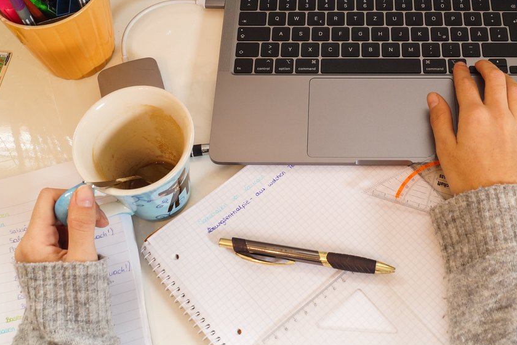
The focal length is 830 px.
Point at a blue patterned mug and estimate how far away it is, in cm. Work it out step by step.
Pixel: (134, 151)
Edges: (117, 212), (154, 87)
Apparent span = √((154 − 117)² + (212 − 87)²) = 130 px
Real span ≈ 10.4 cm
Distance from the camera = focal length × real span ÷ apparent span = 830 × 10.4 ÷ 130 = 66.4 cm
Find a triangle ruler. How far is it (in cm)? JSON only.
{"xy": [357, 324], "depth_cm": 63.5}
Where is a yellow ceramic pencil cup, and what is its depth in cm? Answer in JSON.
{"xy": [69, 36], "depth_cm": 72.1}
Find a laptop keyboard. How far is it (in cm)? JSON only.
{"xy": [376, 30], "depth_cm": 78.5}
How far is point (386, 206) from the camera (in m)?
0.693
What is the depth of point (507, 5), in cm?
79.7
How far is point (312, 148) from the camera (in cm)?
71.6
